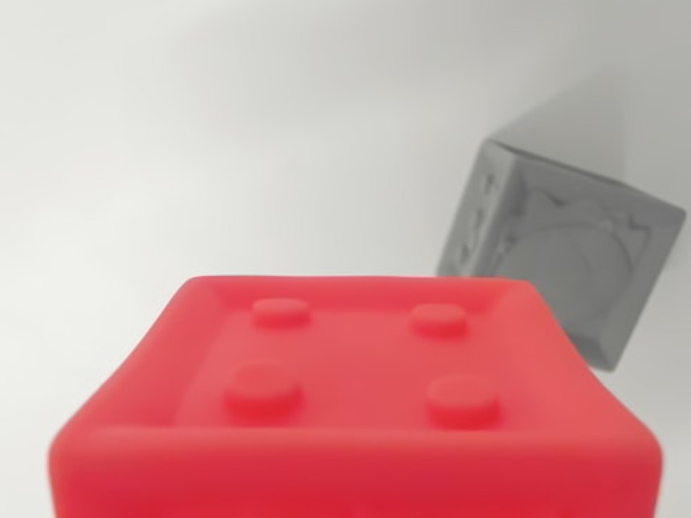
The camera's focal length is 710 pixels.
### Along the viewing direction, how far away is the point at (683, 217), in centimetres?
About 20.4 centimetres from the camera.

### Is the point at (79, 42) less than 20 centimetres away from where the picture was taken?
no

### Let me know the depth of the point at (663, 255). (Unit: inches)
The point at (663, 255) sits about 8.1 inches away.

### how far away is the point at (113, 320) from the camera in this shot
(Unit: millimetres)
Depth: 275 millimetres.

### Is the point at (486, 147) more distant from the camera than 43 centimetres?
no

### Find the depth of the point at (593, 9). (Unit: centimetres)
24.0 centimetres, roughly.

